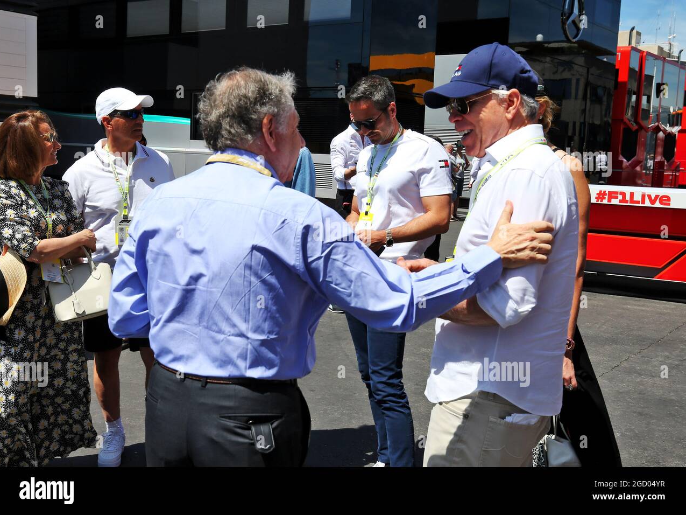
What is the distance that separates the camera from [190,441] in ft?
5.62

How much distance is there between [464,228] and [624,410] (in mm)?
3324

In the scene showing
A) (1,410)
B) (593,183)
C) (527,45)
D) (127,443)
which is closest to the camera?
(1,410)

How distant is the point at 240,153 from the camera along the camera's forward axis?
1779 millimetres

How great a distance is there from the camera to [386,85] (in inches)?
144

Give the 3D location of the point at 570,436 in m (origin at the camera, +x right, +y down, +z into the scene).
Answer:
(0.94, 0.74, 2.74)

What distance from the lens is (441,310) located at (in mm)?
1757

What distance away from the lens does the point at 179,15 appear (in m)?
15.8

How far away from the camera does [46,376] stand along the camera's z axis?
3482mm

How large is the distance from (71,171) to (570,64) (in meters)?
14.6

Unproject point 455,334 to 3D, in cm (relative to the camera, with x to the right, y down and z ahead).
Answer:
(34, 23, 201)

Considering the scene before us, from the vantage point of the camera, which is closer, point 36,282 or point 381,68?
point 36,282

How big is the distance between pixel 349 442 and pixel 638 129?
9746 mm

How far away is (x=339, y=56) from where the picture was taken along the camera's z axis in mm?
13719

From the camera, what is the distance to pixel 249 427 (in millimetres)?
1683

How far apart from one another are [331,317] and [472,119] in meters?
5.35

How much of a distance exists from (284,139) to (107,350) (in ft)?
7.98

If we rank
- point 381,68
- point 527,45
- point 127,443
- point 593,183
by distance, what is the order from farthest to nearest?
point 527,45 → point 381,68 → point 593,183 → point 127,443

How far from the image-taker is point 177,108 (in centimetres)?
1670

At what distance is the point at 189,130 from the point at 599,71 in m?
8.67

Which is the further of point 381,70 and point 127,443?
point 381,70

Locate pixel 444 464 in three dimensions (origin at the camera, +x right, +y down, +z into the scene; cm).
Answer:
(31, 64, 205)
